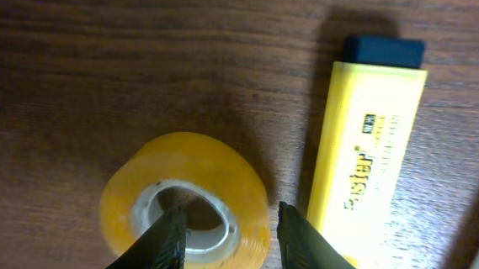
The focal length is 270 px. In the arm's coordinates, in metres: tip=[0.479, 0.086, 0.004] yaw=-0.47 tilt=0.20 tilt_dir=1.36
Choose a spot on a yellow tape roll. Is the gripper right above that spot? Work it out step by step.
Yellow tape roll: at (220, 173)
Where the gripper would land: (232, 217)
Offset right in the picture ~ -0.004 m
Offset up in the picture ~ 0.019 m
Picture right, in the arm's axes = (cos(yaw), sin(yaw)) = (cos(-0.47), sin(-0.47)) = (0.892, -0.453)
Picture up, in the arm's axes = (-sin(yaw), cos(yaw)) = (0.453, 0.892)
Move = offset right * picture right + offset up * picture up = -0.004 * (0.892, -0.453) + 0.019 * (0.453, 0.892) = (0.005, 0.019) m
New position = tip + move = (0.479, 0.086) + (0.005, 0.019) = (0.484, 0.105) m
Length of the move = sqrt(0.005**2 + 0.019**2) = 0.01965 m
Lined up (within 0.02 m)? 0.01965 < 0.02, so yes
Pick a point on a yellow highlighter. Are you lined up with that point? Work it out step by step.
Yellow highlighter: at (366, 160)
Where the gripper would land: (232, 217)
Offset right in the picture ~ 0.042 m
Offset up in the picture ~ 0.024 m
Picture right, in the arm's axes = (cos(yaw), sin(yaw)) = (cos(-0.47), sin(-0.47)) = (0.892, -0.453)
Picture up, in the arm's axes = (-sin(yaw), cos(yaw)) = (0.453, 0.892)
Move = offset right * picture right + offset up * picture up = 0.042 * (0.892, -0.453) + 0.024 * (0.453, 0.892) = (0.048, 0.002) m
New position = tip + move = (0.479, 0.086) + (0.048, 0.002) = (0.527, 0.088) m
Length of the move = sqrt(0.048**2 + 0.002**2) = 0.048 m
Lined up (within 0.02 m)? 0.048 >= 0.02, so no
